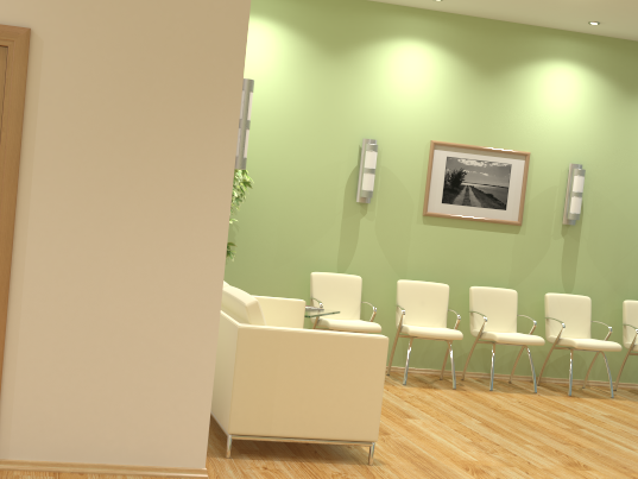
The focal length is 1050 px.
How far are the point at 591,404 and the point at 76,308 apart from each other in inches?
216

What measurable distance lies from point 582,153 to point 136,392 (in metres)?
6.31

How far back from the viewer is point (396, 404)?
8.09 meters

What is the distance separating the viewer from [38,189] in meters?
5.02

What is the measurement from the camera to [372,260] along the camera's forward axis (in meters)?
9.76

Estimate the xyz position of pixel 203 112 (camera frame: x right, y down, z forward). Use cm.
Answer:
(-57, -62, 521)

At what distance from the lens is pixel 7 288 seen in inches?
196

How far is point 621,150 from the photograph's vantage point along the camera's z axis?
10.3 meters

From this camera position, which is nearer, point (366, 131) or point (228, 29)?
point (228, 29)

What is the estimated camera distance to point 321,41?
954 centimetres

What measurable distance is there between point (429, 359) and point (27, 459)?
18.0 ft

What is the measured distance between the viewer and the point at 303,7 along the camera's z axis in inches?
373

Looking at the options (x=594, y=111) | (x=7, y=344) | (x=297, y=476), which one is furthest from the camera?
(x=594, y=111)

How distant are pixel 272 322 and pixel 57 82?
10.6 feet

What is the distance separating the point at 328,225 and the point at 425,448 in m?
3.42

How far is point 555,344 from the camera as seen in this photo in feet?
32.1

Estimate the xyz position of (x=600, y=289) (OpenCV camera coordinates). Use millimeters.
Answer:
(2738, 491, 10360)

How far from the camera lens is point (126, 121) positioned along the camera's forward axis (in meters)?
5.11

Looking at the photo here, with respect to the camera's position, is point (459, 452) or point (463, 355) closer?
point (459, 452)

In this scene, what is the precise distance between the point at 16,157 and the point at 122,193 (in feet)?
1.74

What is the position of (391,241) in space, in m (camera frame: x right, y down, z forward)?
(0.67, 0.03, 9.80)

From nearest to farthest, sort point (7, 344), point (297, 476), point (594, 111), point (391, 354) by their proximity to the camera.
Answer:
point (7, 344) → point (297, 476) → point (391, 354) → point (594, 111)

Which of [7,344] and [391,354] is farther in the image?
[391,354]
